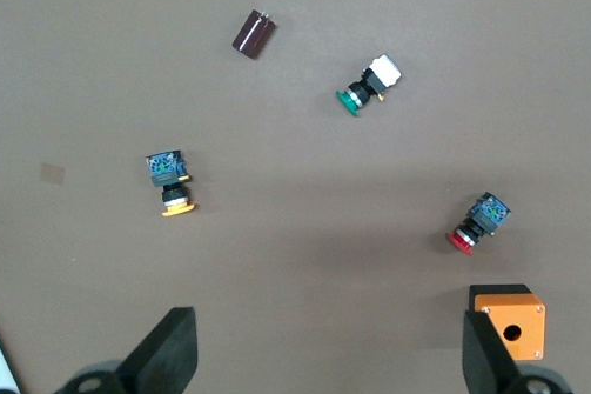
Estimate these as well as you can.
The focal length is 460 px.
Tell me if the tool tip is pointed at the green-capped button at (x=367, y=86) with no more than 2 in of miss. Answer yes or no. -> no
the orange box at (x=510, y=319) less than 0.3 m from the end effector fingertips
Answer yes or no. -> no
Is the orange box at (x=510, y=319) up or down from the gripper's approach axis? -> In the gripper's frame, pointing straight at the orange box at (x=510, y=319) requires the gripper to move down.
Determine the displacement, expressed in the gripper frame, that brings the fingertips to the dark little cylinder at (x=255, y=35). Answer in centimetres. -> The hand-frame displacement from the fingertips to the dark little cylinder at (x=255, y=35) is 11.4 cm left, 15.6 cm up and 39.6 cm forward.
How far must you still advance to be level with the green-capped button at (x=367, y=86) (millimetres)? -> Along where the gripper points, the separation between its tips and the green-capped button at (x=367, y=86) is 395 mm.
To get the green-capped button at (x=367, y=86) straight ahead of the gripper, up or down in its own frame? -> To aim directly at the green-capped button at (x=367, y=86), the end effector must shift, in its own frame, up.
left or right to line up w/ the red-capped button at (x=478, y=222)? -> To reach the red-capped button at (x=478, y=222), the hand has to go right.
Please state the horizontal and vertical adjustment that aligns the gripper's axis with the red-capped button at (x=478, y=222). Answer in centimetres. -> In the tool frame, pointing the fingers straight at the red-capped button at (x=478, y=222) calls for a shift of 15.7 cm right and 7.1 cm down.
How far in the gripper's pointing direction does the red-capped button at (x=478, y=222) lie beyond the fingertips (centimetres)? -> Depth-wise, along the approach, the red-capped button at (x=478, y=222) lies in front of the fingers by 39.3 cm.
